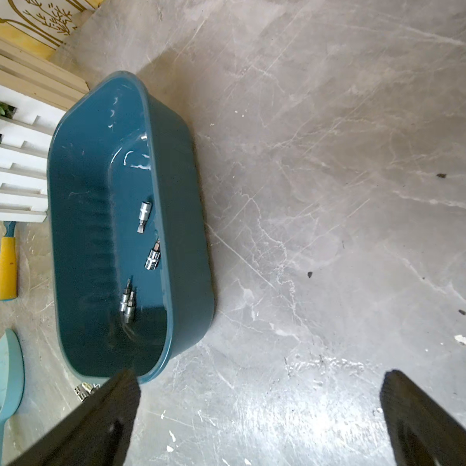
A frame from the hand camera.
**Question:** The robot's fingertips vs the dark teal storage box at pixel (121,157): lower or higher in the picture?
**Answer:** The robot's fingertips are lower in the picture.

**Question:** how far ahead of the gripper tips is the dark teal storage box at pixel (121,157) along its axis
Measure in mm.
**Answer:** Approx. 260 mm.

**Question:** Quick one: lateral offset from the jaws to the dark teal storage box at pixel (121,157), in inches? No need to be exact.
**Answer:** Just about 6 in left.

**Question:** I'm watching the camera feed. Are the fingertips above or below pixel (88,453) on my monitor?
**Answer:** The fingertips appear above pixel (88,453) in the picture.

